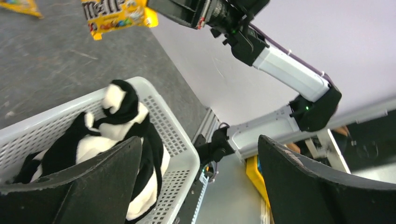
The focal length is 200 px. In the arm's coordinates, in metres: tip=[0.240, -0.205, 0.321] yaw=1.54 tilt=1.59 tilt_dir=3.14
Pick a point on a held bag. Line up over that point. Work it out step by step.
Held bag: pixel (116, 12)
Spot straight below the gripper: (40, 214)
Error right in the image ≈ -0.079 m (as if seen from straight overhead; perspective puts the point's pixel right of the landing spot)
Error up in the image ≈ 0.227 m
Image right, in the arm's axes = (cos(yaw), sin(yaw)) = (cos(1.54), sin(1.54)) = (0.031, 1.000)
Image up, in the arm's axes = (-sin(yaw), cos(yaw)) = (-1.000, 0.031)
Move = error right × image right + error up × image up = -0.079 × (0.031, 1.000) + 0.227 × (-1.000, 0.031) = (-0.229, -0.072) m
Goal = tip + move = (0.240, -0.205) + (-0.229, -0.072) = (0.011, -0.277) m
Distance to move = √((-0.229)² + (-0.072)²) = 0.240 m
Lined up before the move (within 0.02 m)? 0.240 ≥ 0.02, so no
